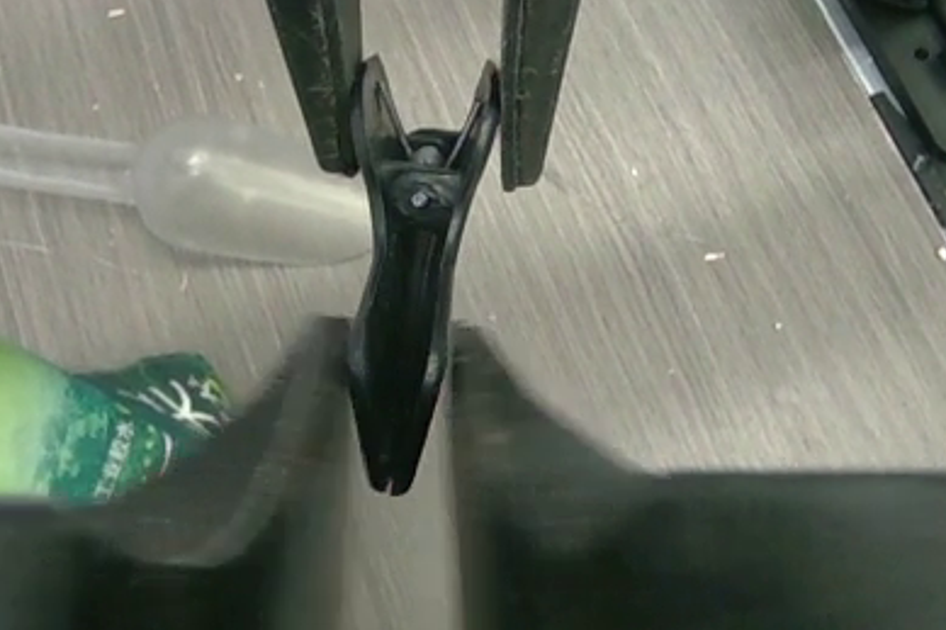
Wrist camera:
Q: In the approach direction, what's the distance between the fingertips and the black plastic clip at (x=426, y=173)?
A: 1.7 cm.
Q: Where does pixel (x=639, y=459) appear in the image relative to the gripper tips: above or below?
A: Below.
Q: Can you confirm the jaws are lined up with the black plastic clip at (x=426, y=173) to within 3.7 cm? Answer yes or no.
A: Yes.
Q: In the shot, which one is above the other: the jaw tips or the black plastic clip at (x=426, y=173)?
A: The black plastic clip at (x=426, y=173).
